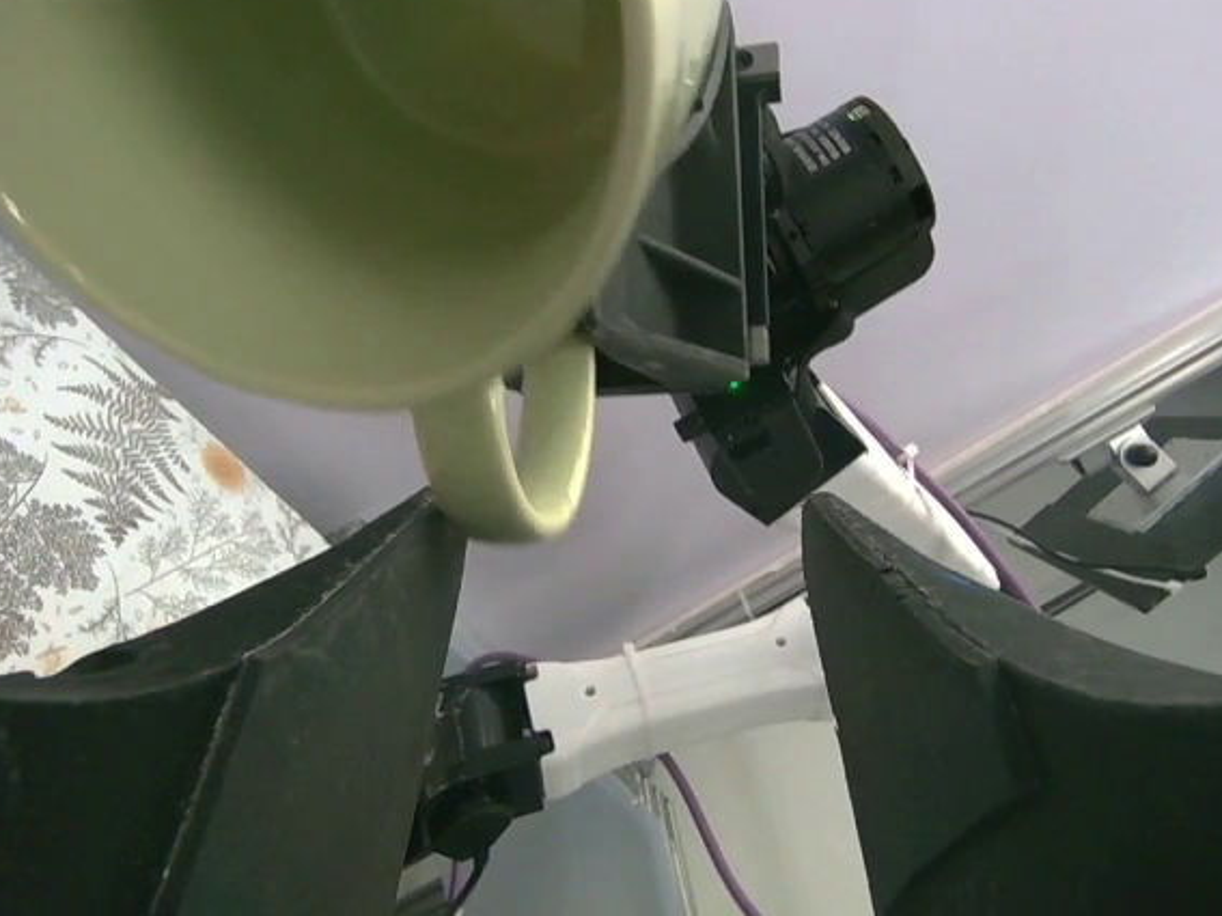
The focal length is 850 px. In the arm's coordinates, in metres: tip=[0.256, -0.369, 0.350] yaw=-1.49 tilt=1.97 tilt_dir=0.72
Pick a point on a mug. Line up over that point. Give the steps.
Mug: at (341, 134)
Where the gripper would land: below the image
Offset right in the image ≈ -0.079 m
Offset up in the image ≈ -0.002 m
Image right, in the arm's axes = (cos(yaw), sin(yaw)) = (cos(-1.49), sin(-1.49)) = (0.081, -0.997)
Image up, in the arm's axes = (-sin(yaw), cos(yaw)) = (0.997, 0.081)
Move = offset right × image right + offset up × image up = -0.079 × (0.081, -0.997) + (-0.002) × (0.997, 0.081) = (-0.008, 0.079) m
New position = tip + move = (0.256, -0.369) + (-0.008, 0.079) = (0.248, -0.290) m
Distance to move = √((-0.008)² + 0.079²) = 0.079 m
Lined up before the move (within 0.02 m)? 0.079 ≥ 0.02, so no
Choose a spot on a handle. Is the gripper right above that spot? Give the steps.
Handle: at (505, 496)
Where the gripper would land: below the image
Offset right in the image ≈ -0.017 m
Offset up in the image ≈ -0.028 m (measured in the arm's xy plane; from this camera angle, the point appears above the landing spot)
Image right, in the arm's axes = (cos(yaw), sin(yaw)) = (cos(-1.49), sin(-1.49)) = (0.081, -0.997)
Image up, in the arm's axes = (-sin(yaw), cos(yaw)) = (0.997, 0.081)
Move = offset right × image right + offset up × image up = -0.017 × (0.081, -0.997) + (-0.028) × (0.997, 0.081) = (-0.029, 0.015) m
New position = tip + move = (0.256, -0.369) + (-0.029, 0.015) = (0.227, -0.354) m
Distance to move = √((-0.029)² + 0.015²) = 0.033 m
Lined up (within 0.02 m)? 0.033 ≥ 0.02, so no
